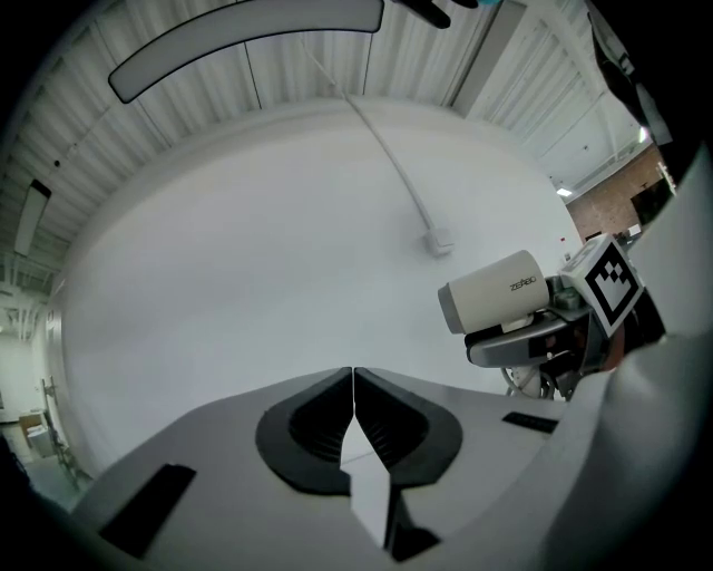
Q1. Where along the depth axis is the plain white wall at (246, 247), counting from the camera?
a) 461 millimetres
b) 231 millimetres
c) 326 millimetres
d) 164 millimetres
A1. a

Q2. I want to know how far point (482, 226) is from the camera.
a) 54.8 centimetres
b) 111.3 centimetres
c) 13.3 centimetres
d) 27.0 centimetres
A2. a

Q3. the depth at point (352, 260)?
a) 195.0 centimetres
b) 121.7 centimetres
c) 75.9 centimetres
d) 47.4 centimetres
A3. d

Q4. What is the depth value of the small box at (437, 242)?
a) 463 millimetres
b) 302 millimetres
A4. a

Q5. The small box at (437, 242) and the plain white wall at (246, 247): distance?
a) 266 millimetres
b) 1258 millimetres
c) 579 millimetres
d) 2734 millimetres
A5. c

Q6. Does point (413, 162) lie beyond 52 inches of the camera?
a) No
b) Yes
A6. a

